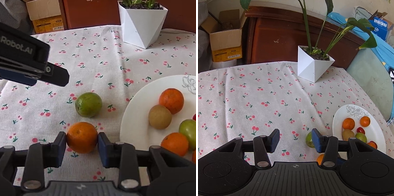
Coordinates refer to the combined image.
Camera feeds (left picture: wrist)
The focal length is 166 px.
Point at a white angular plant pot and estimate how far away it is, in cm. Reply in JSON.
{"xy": [142, 23], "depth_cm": 27.0}
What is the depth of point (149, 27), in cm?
27.5
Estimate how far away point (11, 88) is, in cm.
26.0
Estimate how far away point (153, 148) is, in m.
0.08
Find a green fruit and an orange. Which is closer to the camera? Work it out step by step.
Green fruit: at (88, 104), depth ≈ 19.3 cm
Orange: at (82, 138), depth ≈ 13.3 cm
Comparison: 13.3 < 19.3
Answer: orange
